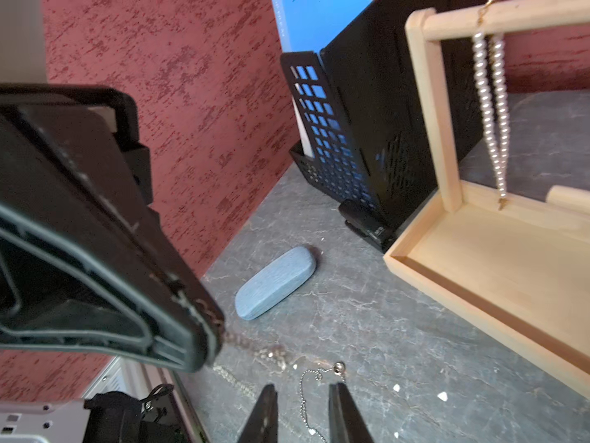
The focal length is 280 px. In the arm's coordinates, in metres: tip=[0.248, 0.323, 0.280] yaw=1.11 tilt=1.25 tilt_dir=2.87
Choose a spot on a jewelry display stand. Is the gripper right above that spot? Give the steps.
Jewelry display stand: at (575, 277)
Where the gripper would land: (303, 400)
Offset right in the image ~ 0.184 m
Offset up in the image ~ 0.148 m
Image right, in the arm's axes = (cos(yaw), sin(yaw)) = (cos(1.11), sin(1.11)) = (0.445, 0.896)
Image up, in the arm's axes = (-sin(yaw), cos(yaw)) = (-0.896, 0.445)
Move = offset right * image right + offset up * image up = 0.184 * (0.445, 0.896) + 0.148 * (-0.896, 0.445) = (-0.051, 0.231) m
New position = tip + move = (0.248, 0.323) + (-0.051, 0.231) = (0.197, 0.554) m
Length of the move = sqrt((-0.051)**2 + 0.231**2) = 0.237 m
Lined up (within 0.02 m)? 0.237 >= 0.02, so no
